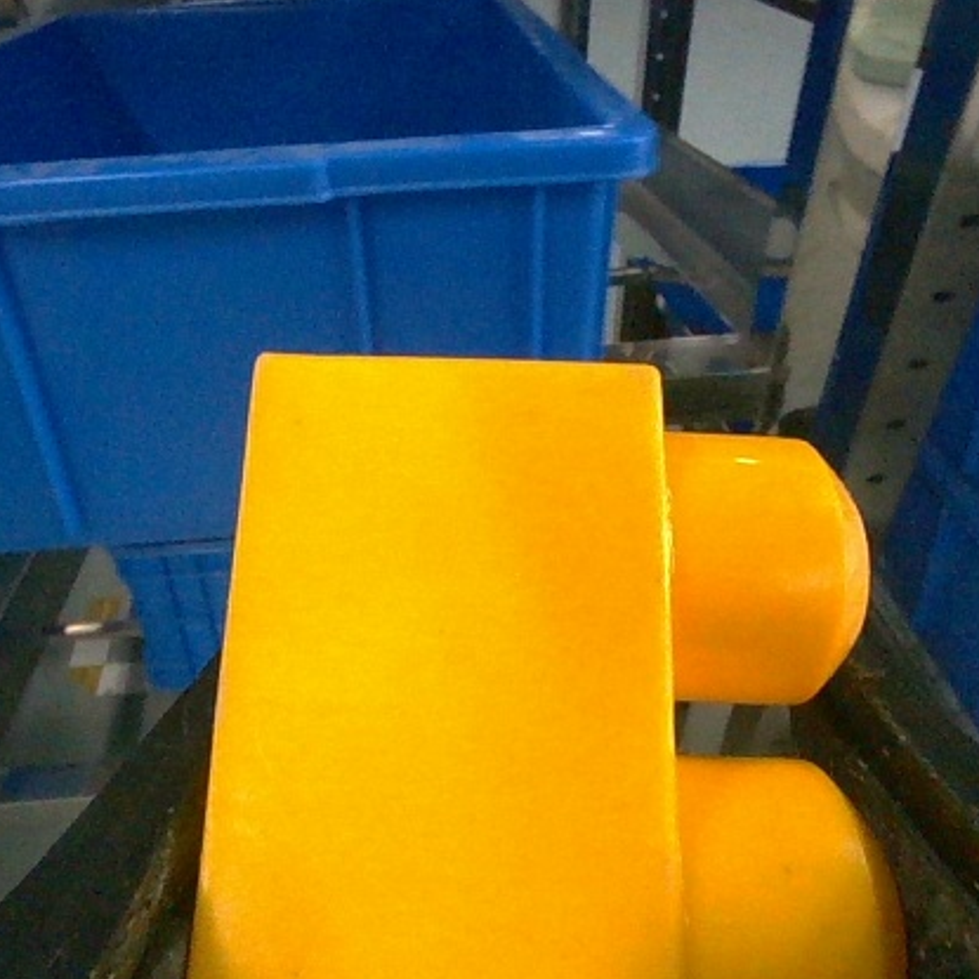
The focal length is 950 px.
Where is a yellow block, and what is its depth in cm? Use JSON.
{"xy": [456, 701], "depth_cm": 7.2}
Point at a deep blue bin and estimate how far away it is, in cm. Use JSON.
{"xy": [173, 230], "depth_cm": 32.1}
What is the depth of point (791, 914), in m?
0.071
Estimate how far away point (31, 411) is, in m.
0.360
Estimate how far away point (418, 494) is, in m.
0.079
